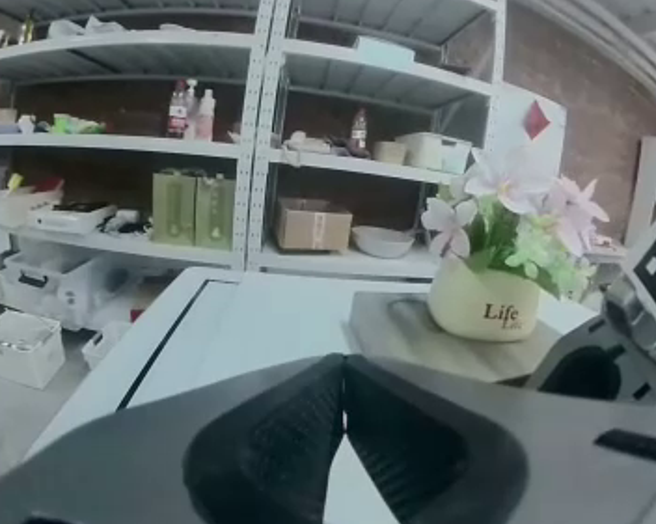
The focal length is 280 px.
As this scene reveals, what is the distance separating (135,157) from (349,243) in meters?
1.367

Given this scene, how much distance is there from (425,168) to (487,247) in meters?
0.949

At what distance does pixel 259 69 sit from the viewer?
861 mm

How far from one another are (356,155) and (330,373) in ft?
3.716

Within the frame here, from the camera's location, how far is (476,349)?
10.20 inches

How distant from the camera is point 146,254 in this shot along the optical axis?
103.4cm

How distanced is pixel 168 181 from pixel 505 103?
1.514 m

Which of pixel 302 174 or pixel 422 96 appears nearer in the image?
pixel 422 96

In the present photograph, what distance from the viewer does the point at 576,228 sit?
0.189 meters

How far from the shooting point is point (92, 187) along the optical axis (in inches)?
56.77

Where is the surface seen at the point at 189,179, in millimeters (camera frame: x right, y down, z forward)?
(-539, -306, 992)

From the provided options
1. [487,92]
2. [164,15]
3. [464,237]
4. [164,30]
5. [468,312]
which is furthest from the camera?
[164,15]

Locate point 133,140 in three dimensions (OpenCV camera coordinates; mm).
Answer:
(-752, -442, 890)

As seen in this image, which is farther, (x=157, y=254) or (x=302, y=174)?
(x=302, y=174)

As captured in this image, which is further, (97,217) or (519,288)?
(97,217)

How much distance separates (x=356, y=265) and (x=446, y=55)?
1433 millimetres

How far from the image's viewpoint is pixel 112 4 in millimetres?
995

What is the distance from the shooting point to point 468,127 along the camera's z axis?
121.9 cm

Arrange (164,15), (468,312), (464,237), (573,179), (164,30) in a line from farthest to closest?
1. (573,179)
2. (164,15)
3. (164,30)
4. (468,312)
5. (464,237)

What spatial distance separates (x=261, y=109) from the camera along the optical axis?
0.923 m

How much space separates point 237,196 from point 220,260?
0.260m

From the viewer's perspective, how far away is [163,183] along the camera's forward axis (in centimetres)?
97.6

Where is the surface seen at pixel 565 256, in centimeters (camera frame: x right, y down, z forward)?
(19.6, 0.1, 19.2)
